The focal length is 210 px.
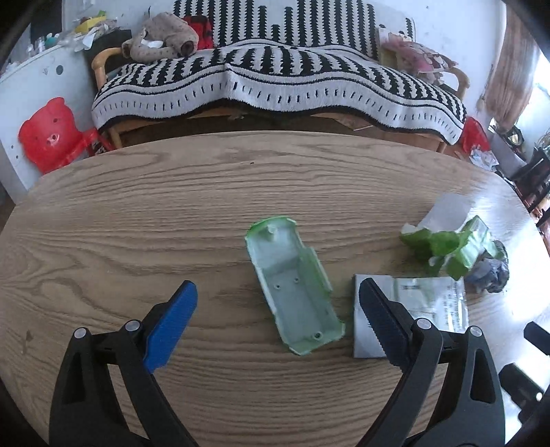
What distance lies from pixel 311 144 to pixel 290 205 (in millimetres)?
104

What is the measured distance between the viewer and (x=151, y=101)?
22.15 inches

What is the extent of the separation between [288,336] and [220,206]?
118mm

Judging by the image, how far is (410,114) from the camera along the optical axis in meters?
0.607

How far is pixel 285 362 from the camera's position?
104 millimetres

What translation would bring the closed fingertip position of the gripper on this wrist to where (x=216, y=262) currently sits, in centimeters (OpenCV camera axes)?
(-4.2, -0.7, 1.2)

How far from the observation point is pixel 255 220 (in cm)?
16.6

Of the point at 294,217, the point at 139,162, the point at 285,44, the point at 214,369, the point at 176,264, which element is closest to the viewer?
the point at 214,369

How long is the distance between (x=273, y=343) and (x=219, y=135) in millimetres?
233

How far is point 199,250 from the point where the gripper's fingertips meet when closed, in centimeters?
6.1

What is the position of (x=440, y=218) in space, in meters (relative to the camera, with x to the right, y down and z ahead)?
(0.140, -0.003, 0.139)

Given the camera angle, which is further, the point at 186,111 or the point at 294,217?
the point at 186,111

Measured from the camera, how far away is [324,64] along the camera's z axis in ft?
1.784

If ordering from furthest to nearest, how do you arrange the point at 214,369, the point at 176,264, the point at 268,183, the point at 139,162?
the point at 139,162, the point at 268,183, the point at 176,264, the point at 214,369

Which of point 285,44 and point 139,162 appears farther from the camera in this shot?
point 285,44

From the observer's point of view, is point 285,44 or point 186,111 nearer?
point 186,111

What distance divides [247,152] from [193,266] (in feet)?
0.458

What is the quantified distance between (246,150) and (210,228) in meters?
0.108

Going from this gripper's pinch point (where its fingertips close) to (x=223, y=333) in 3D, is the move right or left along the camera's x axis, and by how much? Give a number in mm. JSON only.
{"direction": "left", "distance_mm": 32}

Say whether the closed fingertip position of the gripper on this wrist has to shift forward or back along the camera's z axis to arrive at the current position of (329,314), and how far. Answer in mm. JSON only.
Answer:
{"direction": "back", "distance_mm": 31}

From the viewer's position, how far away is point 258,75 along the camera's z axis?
546mm

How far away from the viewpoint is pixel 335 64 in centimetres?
54.7

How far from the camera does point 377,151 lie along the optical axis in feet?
0.795

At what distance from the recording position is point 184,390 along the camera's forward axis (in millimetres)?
87

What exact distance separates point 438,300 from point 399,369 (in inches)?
2.24

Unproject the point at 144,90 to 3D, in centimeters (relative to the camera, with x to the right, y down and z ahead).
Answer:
(-46.8, -47.0, 52.9)

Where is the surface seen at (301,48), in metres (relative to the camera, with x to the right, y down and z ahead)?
(0.130, -0.882, 0.792)
